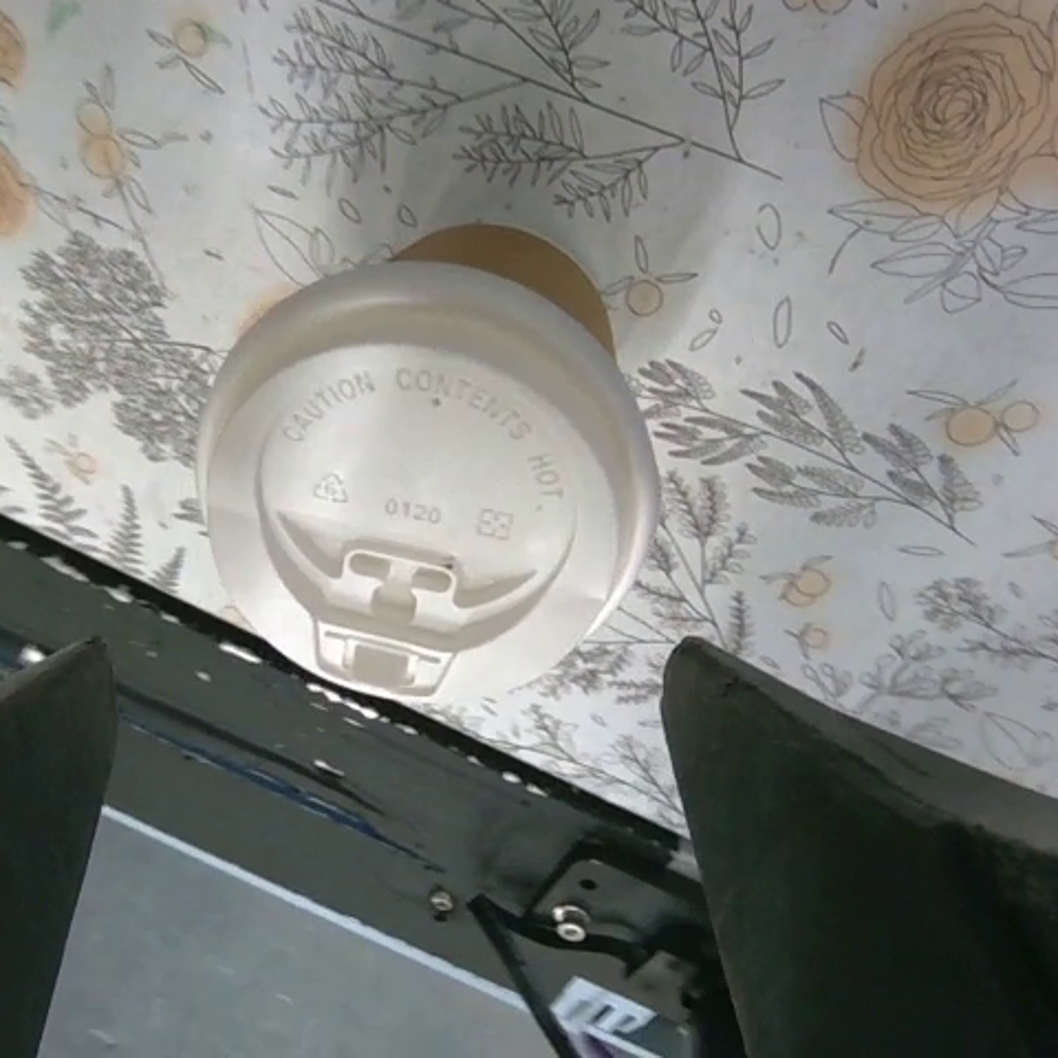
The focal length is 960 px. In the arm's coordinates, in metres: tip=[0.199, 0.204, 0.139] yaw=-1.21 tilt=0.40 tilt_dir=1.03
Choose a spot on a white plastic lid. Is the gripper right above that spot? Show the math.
White plastic lid: at (426, 461)
Spot straight below the gripper: (432, 547)
Offset right in the picture ≈ -0.001 m
Offset up in the picture ≈ 0.017 m
Picture right, in the arm's axes = (cos(yaw), sin(yaw)) = (cos(-1.21), sin(-1.21)) = (0.353, -0.936)
Picture up, in the arm's axes = (-sin(yaw), cos(yaw)) = (0.936, 0.353)
Move = offset right × picture right + offset up × picture up = -0.001 × (0.353, -0.936) + 0.017 × (0.936, 0.353) = (0.016, 0.007) m
Goal = tip + move = (0.199, 0.204) + (0.016, 0.007) = (0.215, 0.211) m
Distance to move = √(0.016² + 0.007²) = 0.017 m
Lined up (within 0.02 m)? 0.017 < 0.02, so yes
